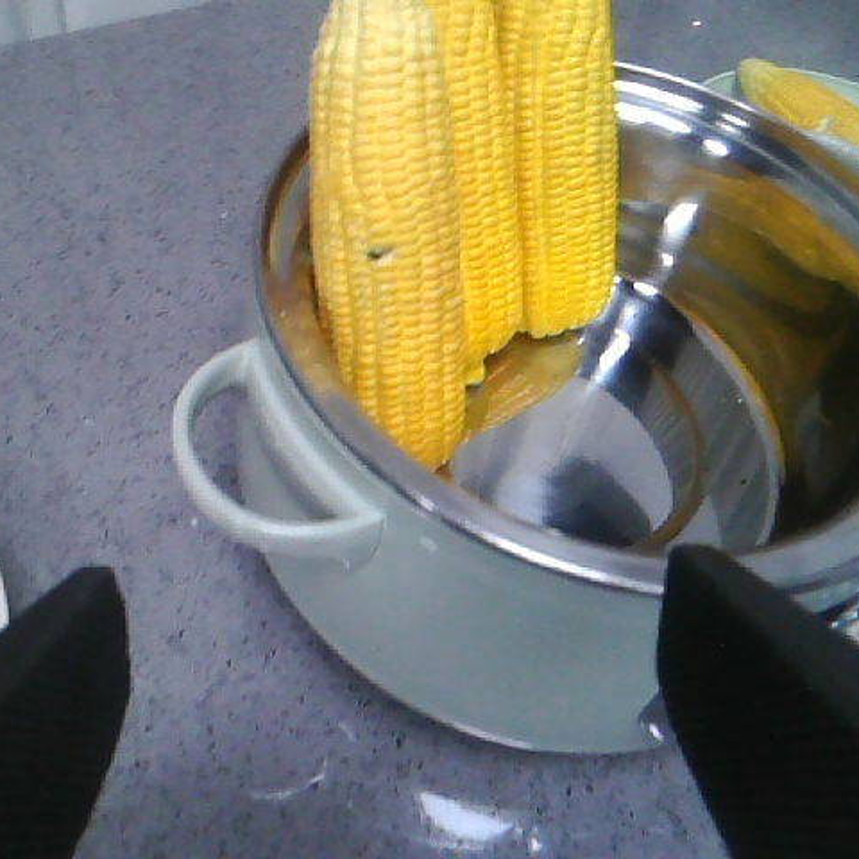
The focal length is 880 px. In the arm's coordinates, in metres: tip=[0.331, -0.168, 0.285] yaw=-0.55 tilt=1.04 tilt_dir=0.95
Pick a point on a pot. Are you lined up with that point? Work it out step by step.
Pot: pixel (766, 398)
Going straight down, the gripper lands: below the image
Error right in the image ≈ 0.182 m
Error up in the image ≈ 0.170 m
Image right, in the arm's axes = (cos(yaw), sin(yaw)) = (cos(-0.55), sin(-0.55)) = (0.853, -0.523)
Image up, in the arm's axes = (-sin(yaw), cos(yaw)) = (0.523, 0.853)
Move = error right × image right + error up × image up = 0.182 × (0.853, -0.523) + 0.170 × (0.523, 0.853) = (0.244, 0.050) m
Target = tip + move = (0.331, -0.168) + (0.244, 0.050) = (0.575, -0.118) m
Distance to move = √(0.244² + 0.050²) = 0.249 m
Lined up (within 0.02 m)? 0.249 ≥ 0.02, so no
